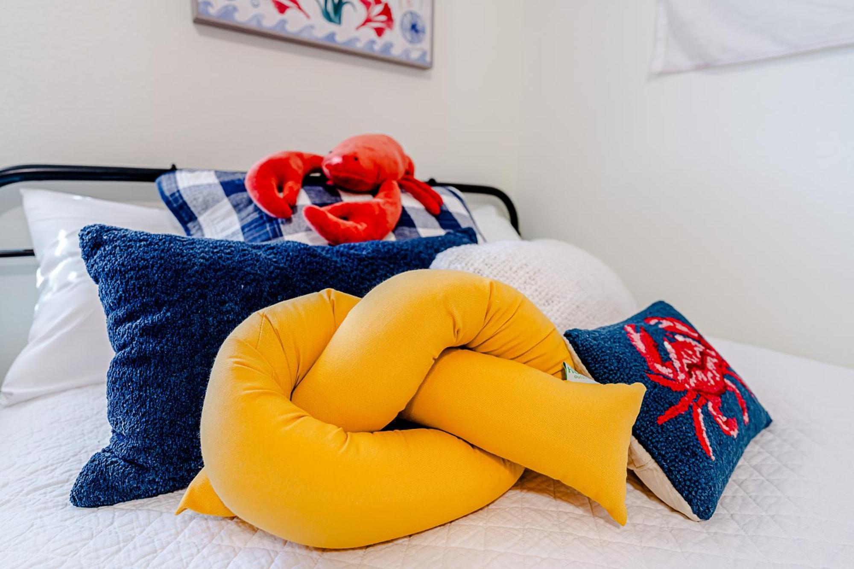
Question: At what distance from the camera does the white knit pillow @ (x=550, y=278) appear, in inches?
Answer: ~33 inches

Question: I want to know how far the yellow knot pillow @ (x=410, y=372) is from the camera. Measure in inches.
Answer: ~23 inches

Question: What's the depth of the navy blue textured pillow @ (x=190, y=331) in this frame, in inches?
Answer: ~26 inches

Question: How much more distant from the viewpoint is the red plush lobster toy @ (x=350, y=177) than the spot at pixel (x=530, y=455), in inches?
Answer: ~17 inches

Question: What's the depth to the blue and white checkered pillow @ (x=252, y=224), in inches?
Answer: ~36 inches

Question: Need depth of the spot at pixel (x=364, y=82) from the camera. Measure in inches.
Answer: ~53 inches

Question: Is the spot at pixel (x=645, y=74) nearer the camera than the navy pillow with red crab @ (x=675, y=404), or is it the reverse?
Answer: the navy pillow with red crab @ (x=675, y=404)

